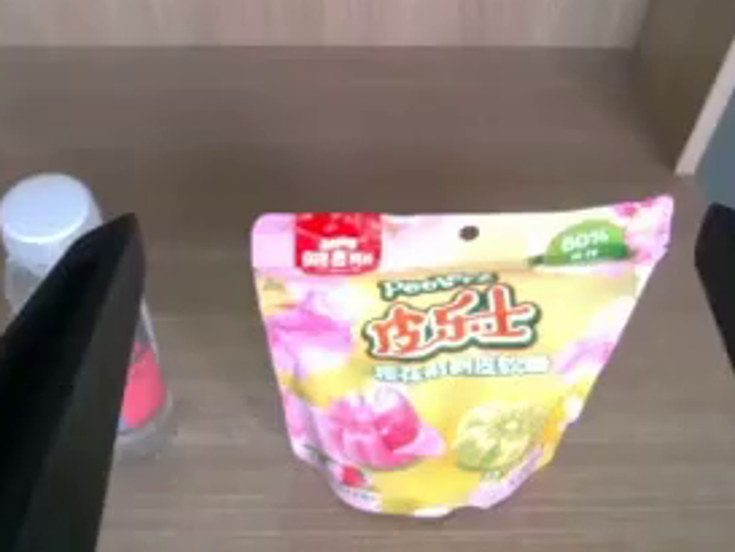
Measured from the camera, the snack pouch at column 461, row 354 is 0.387 m away.
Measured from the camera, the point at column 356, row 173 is 0.640 m away.
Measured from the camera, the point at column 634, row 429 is 0.532 m away.
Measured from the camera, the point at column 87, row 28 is 0.679 m away.
